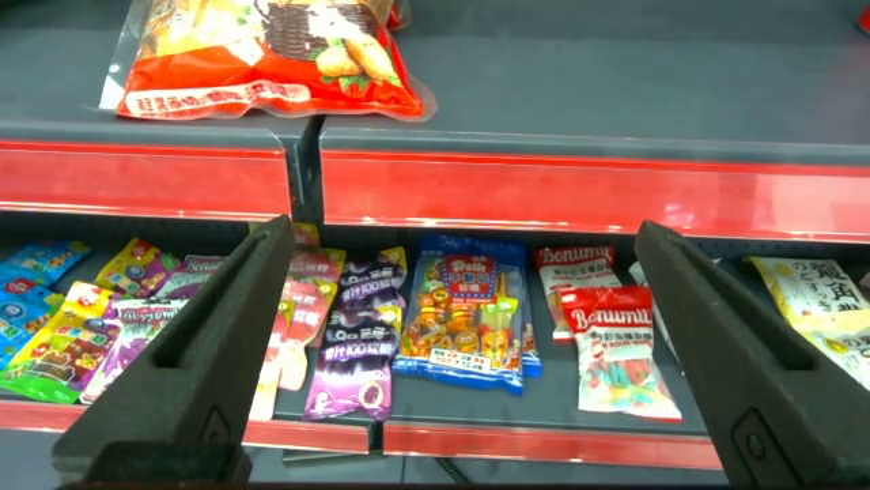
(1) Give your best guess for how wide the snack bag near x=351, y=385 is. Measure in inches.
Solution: I'd put it at 3.0 in.
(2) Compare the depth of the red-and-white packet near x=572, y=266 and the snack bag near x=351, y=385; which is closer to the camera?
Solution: The snack bag is nearer the lens.
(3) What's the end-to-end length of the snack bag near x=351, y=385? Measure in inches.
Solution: Somewhere around 4.5 in.
